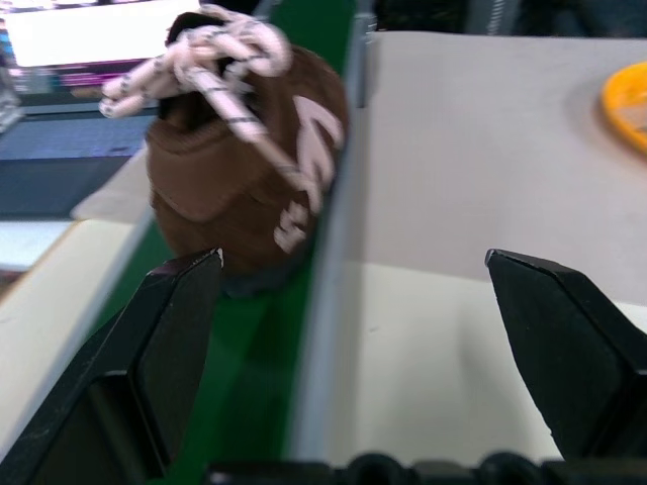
please estimate depth for the point at (580,282) -> 76 millimeters
Where in the image do you see the brown shoe, and how far from the camera (in mm)? -> (243,173), 130 millimeters
